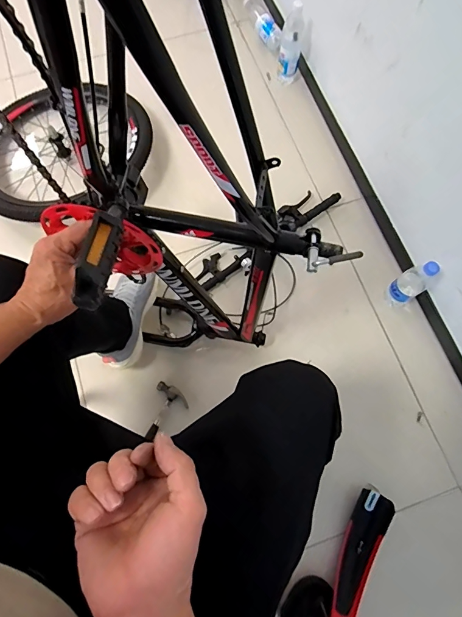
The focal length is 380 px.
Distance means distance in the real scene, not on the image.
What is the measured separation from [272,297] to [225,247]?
0.679 ft

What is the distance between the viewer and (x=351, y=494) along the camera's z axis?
35.54 inches

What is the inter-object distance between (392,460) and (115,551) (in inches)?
32.30

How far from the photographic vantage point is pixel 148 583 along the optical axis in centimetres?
26.6

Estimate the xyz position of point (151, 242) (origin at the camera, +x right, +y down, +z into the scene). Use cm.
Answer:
(-10.7, -8.8, 51.4)

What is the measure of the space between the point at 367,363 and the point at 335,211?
445 mm

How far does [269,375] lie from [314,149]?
94.4 centimetres

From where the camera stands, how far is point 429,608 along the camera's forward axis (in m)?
0.828

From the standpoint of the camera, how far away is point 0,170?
1.094 metres

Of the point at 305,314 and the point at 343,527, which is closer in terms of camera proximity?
the point at 343,527

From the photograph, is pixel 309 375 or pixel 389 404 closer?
pixel 309 375

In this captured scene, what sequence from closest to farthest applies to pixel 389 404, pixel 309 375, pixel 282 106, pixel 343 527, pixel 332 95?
pixel 309 375
pixel 343 527
pixel 389 404
pixel 332 95
pixel 282 106

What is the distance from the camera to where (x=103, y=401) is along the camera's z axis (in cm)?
95.3

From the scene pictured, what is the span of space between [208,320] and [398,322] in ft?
1.810

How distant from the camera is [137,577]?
0.268 metres

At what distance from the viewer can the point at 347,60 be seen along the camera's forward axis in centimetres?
102.2

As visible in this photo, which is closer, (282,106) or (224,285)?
(224,285)

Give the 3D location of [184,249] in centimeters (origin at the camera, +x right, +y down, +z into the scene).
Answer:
(-13.1, -16.4, 107.1)

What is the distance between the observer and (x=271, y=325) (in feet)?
3.326

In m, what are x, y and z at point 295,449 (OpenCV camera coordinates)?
(0.080, 0.175, 0.479)

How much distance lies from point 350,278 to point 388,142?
356 mm

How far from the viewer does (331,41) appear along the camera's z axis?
1078 mm

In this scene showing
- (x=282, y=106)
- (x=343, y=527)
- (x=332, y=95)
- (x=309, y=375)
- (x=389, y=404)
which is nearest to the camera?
(x=309, y=375)
